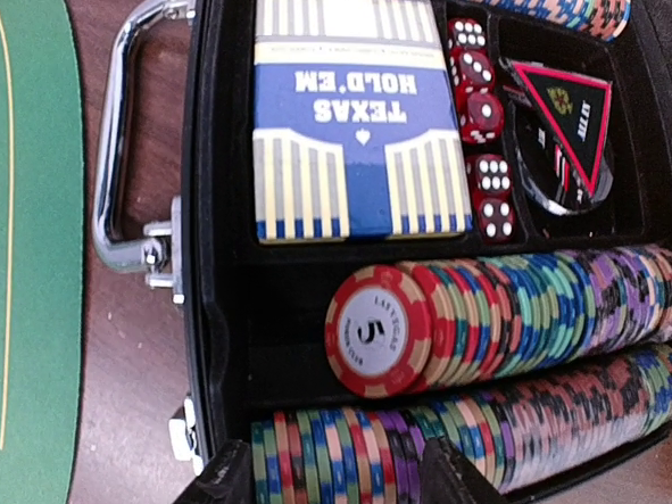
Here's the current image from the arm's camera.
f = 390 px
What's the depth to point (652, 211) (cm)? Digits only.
13.4
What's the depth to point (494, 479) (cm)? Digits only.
9.5
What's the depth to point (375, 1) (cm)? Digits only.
11.9
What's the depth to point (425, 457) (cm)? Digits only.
9.0
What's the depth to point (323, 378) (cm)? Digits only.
11.9
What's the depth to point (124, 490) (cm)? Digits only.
11.9
